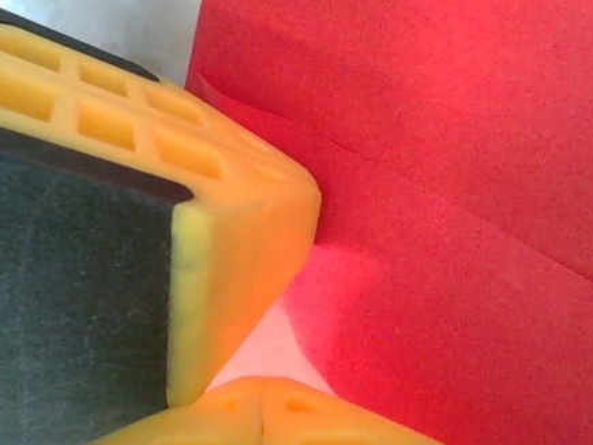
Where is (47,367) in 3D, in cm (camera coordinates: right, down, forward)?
(-3.1, 1.8, 6.5)

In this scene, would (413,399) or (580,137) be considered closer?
(580,137)

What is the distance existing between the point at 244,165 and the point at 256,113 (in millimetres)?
20

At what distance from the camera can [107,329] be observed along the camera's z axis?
66 mm

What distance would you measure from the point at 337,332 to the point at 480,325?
0.03 metres

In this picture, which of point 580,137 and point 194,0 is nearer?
point 580,137

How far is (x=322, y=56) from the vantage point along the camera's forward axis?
0.292ft

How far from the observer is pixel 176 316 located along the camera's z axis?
0.227 feet

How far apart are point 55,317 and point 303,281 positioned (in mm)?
52

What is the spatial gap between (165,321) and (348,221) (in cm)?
3.9

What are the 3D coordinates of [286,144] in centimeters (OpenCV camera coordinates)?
(-0.2, -1.4, 9.8)

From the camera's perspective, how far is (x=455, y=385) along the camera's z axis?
0.308 feet

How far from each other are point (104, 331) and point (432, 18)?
63 mm

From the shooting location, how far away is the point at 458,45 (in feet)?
0.26

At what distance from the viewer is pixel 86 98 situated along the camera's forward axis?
0.07m

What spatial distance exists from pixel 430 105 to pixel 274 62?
0.095 feet

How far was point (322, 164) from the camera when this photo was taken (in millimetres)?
95

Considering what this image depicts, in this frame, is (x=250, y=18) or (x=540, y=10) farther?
(x=250, y=18)

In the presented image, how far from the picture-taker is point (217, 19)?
0.10 meters

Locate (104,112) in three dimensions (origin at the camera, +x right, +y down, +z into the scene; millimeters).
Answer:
(-27, -15, 73)

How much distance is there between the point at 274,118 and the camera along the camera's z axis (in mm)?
97
